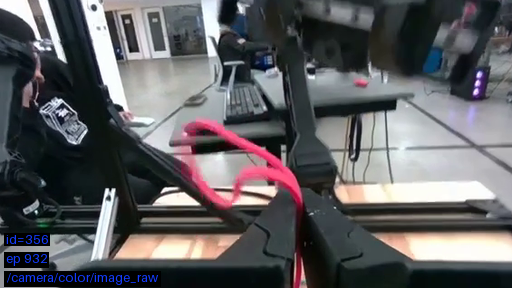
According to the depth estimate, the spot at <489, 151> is 2.72 m from the camera.
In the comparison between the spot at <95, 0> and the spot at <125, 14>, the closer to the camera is the spot at <95, 0>.
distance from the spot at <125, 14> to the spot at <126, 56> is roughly 0.70 m
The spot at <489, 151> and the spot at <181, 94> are 3.73 m apart.
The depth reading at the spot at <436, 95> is 4.53 m.
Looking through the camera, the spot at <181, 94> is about 4.25 m away.
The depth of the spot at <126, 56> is 5.45 m.
